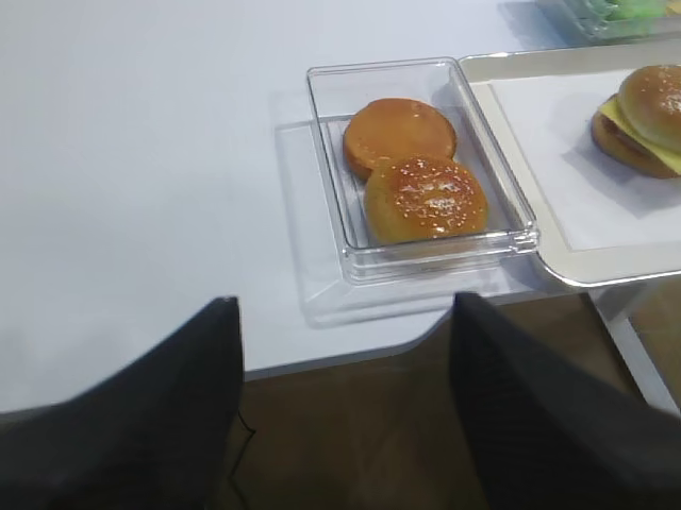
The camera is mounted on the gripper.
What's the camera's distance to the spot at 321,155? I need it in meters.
0.452 m
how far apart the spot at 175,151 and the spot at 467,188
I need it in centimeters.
24.7 cm
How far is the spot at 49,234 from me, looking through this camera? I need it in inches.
15.5 in
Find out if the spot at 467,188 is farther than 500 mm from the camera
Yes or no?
no
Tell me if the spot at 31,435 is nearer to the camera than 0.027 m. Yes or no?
no
